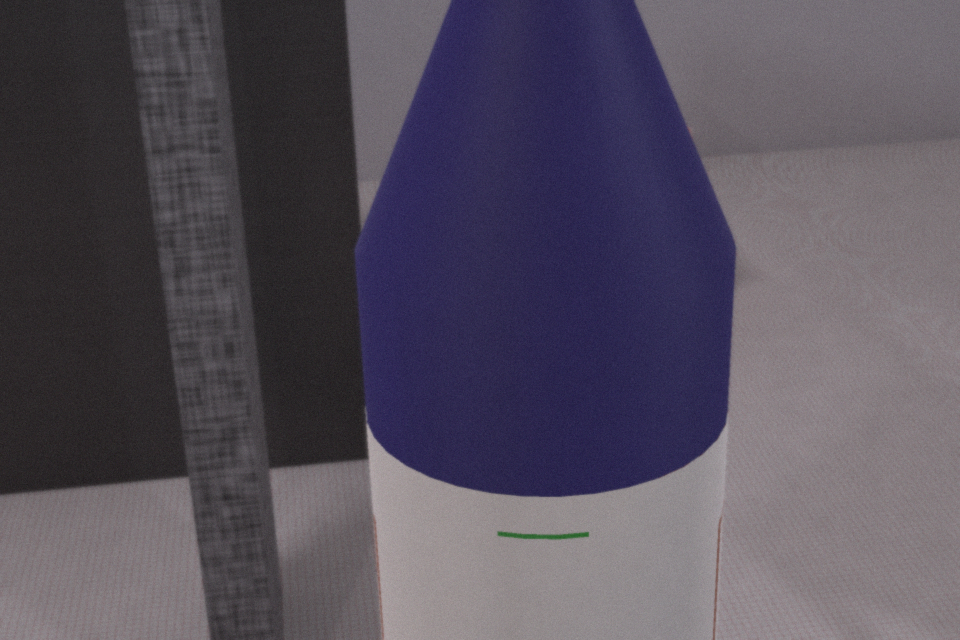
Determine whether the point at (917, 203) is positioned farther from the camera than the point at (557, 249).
Yes.
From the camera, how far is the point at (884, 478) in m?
~2.08m.
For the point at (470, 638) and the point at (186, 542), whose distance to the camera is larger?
The point at (186, 542).
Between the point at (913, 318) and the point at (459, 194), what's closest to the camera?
The point at (459, 194).
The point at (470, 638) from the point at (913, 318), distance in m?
~2.42m.
